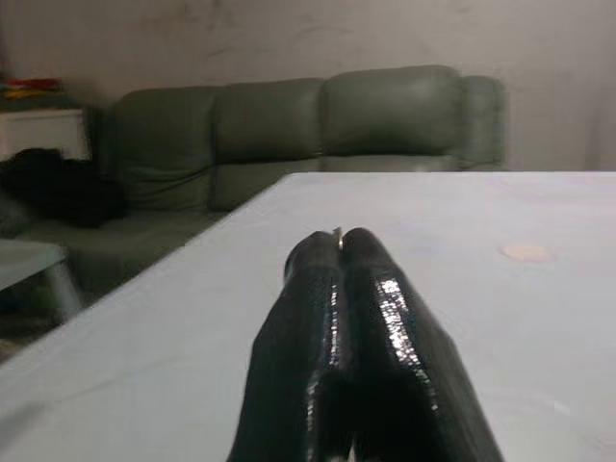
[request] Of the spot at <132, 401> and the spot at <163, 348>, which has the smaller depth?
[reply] The spot at <132, 401>, by the look of it.
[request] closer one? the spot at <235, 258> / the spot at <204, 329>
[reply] The spot at <204, 329> sits closer.
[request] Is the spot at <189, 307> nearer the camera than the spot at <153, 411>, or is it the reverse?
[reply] The spot at <153, 411> is nearer.
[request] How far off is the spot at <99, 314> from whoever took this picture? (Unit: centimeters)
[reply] It's 32.5 centimetres away.
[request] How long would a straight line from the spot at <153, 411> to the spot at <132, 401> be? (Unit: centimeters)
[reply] Around 1.8 centimetres, point to point.
